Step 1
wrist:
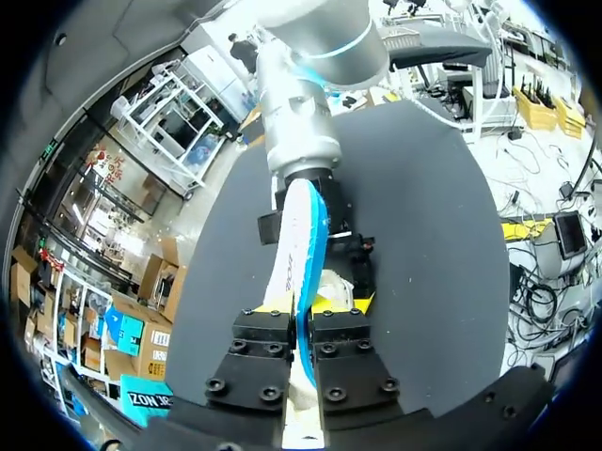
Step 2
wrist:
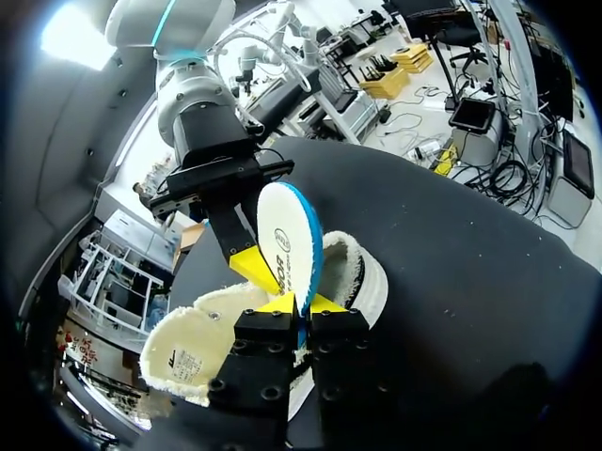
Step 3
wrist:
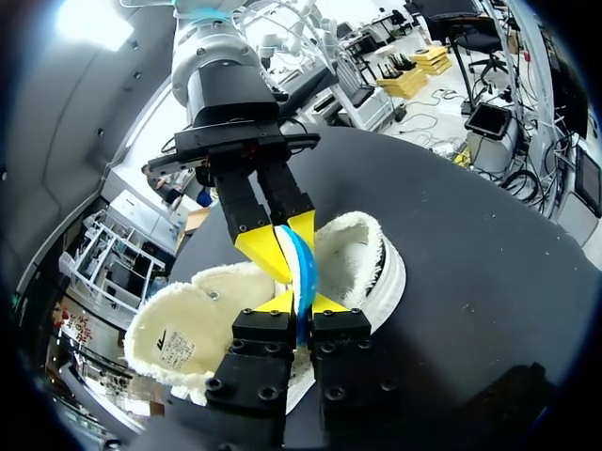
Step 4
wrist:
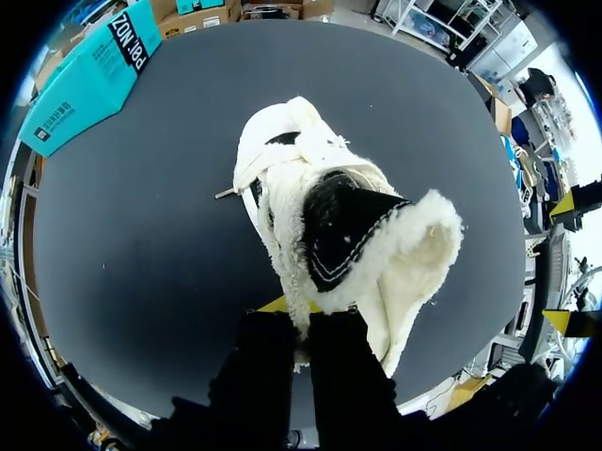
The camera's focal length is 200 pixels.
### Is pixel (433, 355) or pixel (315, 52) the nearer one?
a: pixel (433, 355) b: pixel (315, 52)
a: pixel (433, 355)

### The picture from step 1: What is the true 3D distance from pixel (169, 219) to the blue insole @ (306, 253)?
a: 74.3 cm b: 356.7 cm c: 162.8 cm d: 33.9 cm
b: 356.7 cm

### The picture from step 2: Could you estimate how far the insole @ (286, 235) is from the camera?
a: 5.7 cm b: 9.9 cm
b: 9.9 cm

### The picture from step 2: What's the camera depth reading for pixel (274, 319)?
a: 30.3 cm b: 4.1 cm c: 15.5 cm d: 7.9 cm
d: 7.9 cm

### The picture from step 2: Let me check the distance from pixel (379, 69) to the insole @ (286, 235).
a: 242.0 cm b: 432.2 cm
a: 242.0 cm

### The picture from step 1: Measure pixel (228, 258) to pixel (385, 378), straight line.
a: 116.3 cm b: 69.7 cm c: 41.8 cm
c: 41.8 cm

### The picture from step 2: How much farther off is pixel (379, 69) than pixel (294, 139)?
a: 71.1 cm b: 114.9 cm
b: 114.9 cm

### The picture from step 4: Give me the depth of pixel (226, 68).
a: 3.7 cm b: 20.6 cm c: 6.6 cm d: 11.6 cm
b: 20.6 cm

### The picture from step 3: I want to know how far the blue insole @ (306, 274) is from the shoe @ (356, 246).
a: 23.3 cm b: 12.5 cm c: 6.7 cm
c: 6.7 cm

